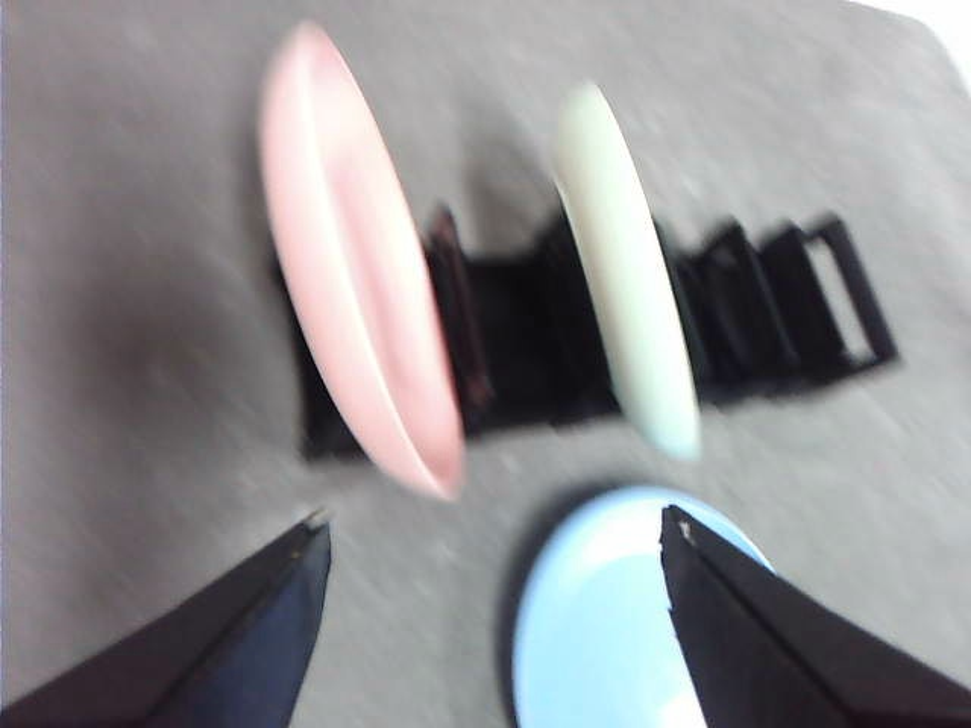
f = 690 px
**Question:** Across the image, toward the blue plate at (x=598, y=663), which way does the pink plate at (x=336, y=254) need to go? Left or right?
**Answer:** Right.

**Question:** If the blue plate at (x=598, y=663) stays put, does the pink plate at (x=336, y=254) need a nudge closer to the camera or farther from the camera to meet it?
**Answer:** Farther.

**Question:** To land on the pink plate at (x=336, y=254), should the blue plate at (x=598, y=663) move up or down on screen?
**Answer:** Up.

